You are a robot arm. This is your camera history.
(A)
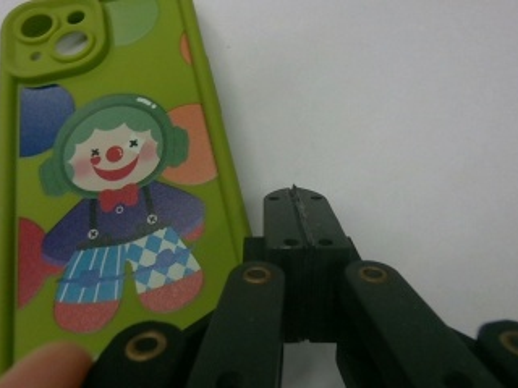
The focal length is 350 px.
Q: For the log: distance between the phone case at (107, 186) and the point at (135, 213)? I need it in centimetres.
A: Estimated: 1.4 cm.
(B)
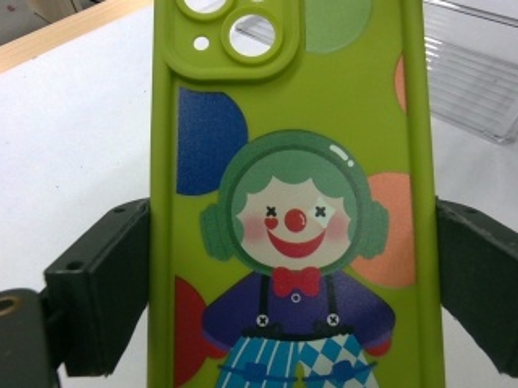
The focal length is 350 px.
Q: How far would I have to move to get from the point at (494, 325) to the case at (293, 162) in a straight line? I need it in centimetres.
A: ~5.2 cm
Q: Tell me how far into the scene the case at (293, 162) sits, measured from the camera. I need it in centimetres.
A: Maybe 8.5 cm.
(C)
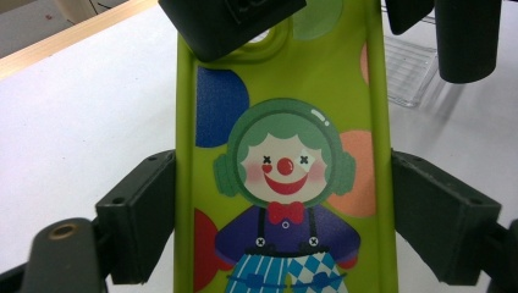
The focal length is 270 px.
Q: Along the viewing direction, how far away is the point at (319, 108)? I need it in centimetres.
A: Around 8.9 cm.
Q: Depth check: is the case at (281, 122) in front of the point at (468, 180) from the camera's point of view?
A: Yes.
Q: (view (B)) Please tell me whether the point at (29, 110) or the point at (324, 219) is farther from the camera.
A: The point at (29, 110) is the farther one.
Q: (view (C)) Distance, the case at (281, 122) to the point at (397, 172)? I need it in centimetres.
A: It comes to 4.1 cm.
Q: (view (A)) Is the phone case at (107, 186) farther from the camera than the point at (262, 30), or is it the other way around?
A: That's the point at (262, 30).
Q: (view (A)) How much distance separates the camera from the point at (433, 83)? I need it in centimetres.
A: The camera is 13.9 cm from the point at (433, 83).
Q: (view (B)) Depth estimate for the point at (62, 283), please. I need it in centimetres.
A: Close to 6.1 cm.
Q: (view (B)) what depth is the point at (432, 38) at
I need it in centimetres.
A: Close to 31.0 cm.
